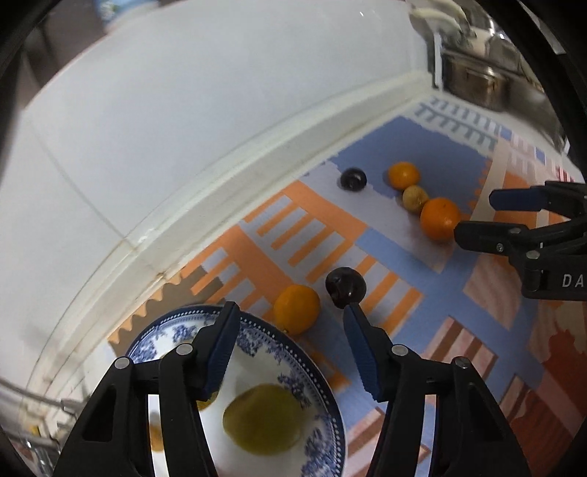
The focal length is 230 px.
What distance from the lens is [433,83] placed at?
375mm

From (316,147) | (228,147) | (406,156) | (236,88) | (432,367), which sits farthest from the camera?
(316,147)

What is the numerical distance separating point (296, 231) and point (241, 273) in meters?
0.07

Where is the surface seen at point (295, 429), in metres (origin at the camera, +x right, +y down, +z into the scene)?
(0.003, 0.102, 0.098)

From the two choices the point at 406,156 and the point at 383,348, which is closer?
the point at 383,348

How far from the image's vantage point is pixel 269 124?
23.4 cm

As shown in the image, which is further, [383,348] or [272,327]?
[272,327]

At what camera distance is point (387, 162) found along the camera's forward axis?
24.5cm

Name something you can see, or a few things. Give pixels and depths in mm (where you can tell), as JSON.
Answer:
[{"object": "green fruit", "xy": [262, 422], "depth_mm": 92}, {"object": "small orange fruit", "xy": [156, 438]}, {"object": "blue-patterned plate", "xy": [323, 388], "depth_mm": 123}]

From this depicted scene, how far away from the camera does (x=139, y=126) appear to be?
0.14m

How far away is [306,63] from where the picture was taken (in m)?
0.21

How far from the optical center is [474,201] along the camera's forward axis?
185 mm

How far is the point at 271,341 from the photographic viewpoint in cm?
15.0

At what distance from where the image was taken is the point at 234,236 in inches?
9.00

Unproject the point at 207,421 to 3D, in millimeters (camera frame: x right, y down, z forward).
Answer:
(-65, 135, 129)

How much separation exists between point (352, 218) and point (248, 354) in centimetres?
15.3

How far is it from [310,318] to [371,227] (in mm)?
104

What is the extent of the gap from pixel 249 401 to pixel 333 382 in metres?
0.06
